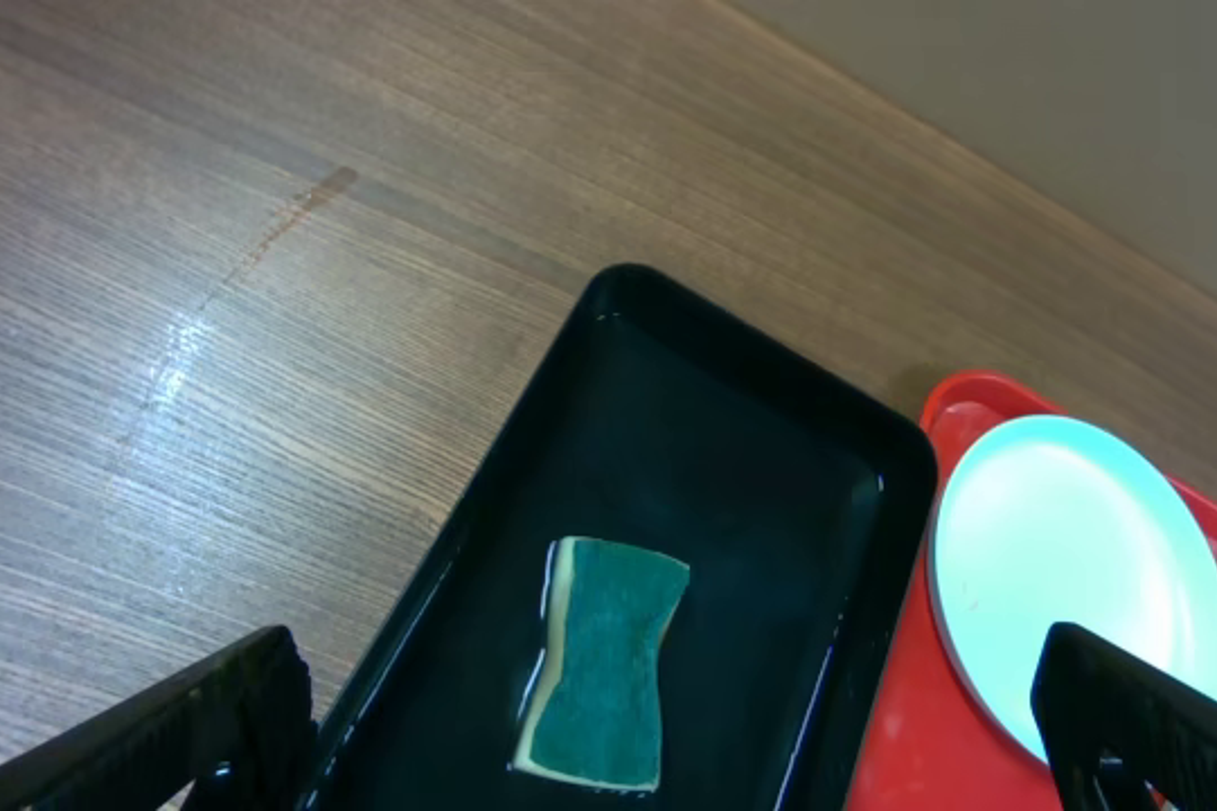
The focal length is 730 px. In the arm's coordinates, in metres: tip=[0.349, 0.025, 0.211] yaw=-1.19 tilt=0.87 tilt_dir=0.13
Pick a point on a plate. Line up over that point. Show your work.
Plate: pixel (1069, 544)
Where the gripper would land: (506, 686)
Error right in the picture ≈ 0.296 m
Error up in the picture ≈ 0.077 m
Picture right, in the arm's axes = (cos(yaw), sin(yaw)) = (cos(-1.19), sin(-1.19)) = (0.372, -0.928)
Picture up, in the arm's axes = (-sin(yaw), cos(yaw)) = (0.928, 0.372)
Move = error right · picture right + error up · picture up = 0.296 · (0.372, -0.928) + 0.077 · (0.928, 0.372) = (0.182, -0.246) m
Goal = tip + move = (0.349, 0.025) + (0.182, -0.246) = (0.531, -0.221) m
Distance to move = √(0.182² + (-0.246)²) = 0.306 m
Already lined up (within 0.02 m)? 0.306 ≥ 0.02, so no
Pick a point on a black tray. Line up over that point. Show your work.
Black tray: pixel (688, 447)
Where the gripper would land: (506, 686)
Error right in the picture ≈ 0.076 m
Error up in the picture ≈ 0.109 m
Picture right, in the arm's axes = (cos(yaw), sin(yaw)) = (cos(-1.19), sin(-1.19)) = (0.372, -0.928)
Picture up, in the arm's axes = (-sin(yaw), cos(yaw)) = (0.928, 0.372)
Move = error right · picture right + error up · picture up = 0.076 · (0.372, -0.928) + 0.109 · (0.928, 0.372) = (0.129, -0.030) m
Goal = tip + move = (0.349, 0.025) + (0.129, -0.030) = (0.478, -0.005) m
Distance to move = √(0.129² + (-0.030)²) = 0.132 m
Already lined up (within 0.02 m)? 0.132 ≥ 0.02, so no
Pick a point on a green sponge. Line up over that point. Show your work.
Green sponge: pixel (589, 744)
Where the gripper would land: (506, 686)
Error right in the picture ≈ 0.030 m
Error up in the picture ≈ -0.020 m
Picture right, in the arm's axes = (cos(yaw), sin(yaw)) = (cos(-1.19), sin(-1.19)) = (0.372, -0.928)
Picture up, in the arm's axes = (-sin(yaw), cos(yaw)) = (0.928, 0.372)
Move = error right · picture right + error up · picture up = 0.030 · (0.372, -0.928) + (-0.020) · (0.928, 0.372) = (-0.007, -0.035) m
Goal = tip + move = (0.349, 0.025) + (-0.007, -0.035) = (0.342, -0.010) m
Distance to move = √((-0.007)² + (-0.035)²) = 0.036 m
Already lined up (within 0.02 m)? 0.036 ≥ 0.02, so no
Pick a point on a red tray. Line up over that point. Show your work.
Red tray: pixel (938, 762)
Where the gripper would land: (506, 686)
Error right in the picture ≈ 0.200 m
Error up in the picture ≈ -0.031 m
Picture right, in the arm's axes = (cos(yaw), sin(yaw)) = (cos(-1.19), sin(-1.19)) = (0.372, -0.928)
Picture up, in the arm's axes = (-sin(yaw), cos(yaw)) = (0.928, 0.372)
Move = error right · picture right + error up · picture up = 0.200 · (0.372, -0.928) + (-0.031) · (0.928, 0.372) = (0.046, -0.197) m
Goal = tip + move = (0.349, 0.025) + (0.046, -0.197) = (0.395, -0.172) m
Distance to move = √(0.046² + (-0.197)²) = 0.202 m
Already lined up (within 0.02 m)? 0.202 ≥ 0.02, so no
